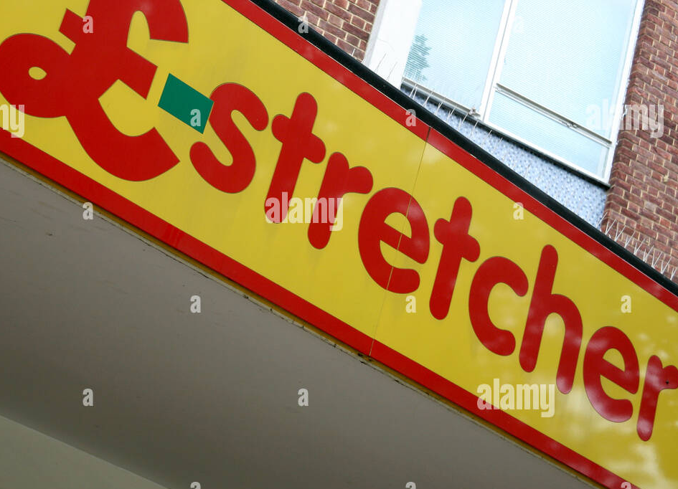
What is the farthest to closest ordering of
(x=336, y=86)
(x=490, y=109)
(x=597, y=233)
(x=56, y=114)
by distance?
(x=490, y=109)
(x=597, y=233)
(x=336, y=86)
(x=56, y=114)

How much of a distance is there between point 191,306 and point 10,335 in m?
1.21

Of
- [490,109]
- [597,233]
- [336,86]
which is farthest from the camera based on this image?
[490,109]

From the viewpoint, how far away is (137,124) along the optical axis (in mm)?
4196

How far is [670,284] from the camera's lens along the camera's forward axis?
20.4 feet

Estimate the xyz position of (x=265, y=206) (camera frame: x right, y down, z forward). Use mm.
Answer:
(-383, -195, 4559)

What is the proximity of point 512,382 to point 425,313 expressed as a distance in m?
0.75

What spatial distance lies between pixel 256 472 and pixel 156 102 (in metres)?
2.79

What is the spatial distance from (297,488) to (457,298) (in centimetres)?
184

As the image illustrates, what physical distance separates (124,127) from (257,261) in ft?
3.06

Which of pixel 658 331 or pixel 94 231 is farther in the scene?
pixel 658 331

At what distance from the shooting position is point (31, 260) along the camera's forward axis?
14.4ft

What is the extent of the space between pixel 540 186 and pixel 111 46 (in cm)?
488

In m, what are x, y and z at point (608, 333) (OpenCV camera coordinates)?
(1.77, 0.59, 5.88)

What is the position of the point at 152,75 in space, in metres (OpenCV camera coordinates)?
(-0.91, -0.82, 4.27)

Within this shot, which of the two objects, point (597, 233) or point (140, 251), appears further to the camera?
point (597, 233)

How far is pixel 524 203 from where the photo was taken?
556cm

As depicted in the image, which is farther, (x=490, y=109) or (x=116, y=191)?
(x=490, y=109)

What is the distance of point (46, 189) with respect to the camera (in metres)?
3.94

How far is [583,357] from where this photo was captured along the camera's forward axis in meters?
5.74

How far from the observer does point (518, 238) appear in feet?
18.1

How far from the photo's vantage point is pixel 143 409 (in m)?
5.40

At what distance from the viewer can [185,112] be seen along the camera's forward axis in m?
4.36
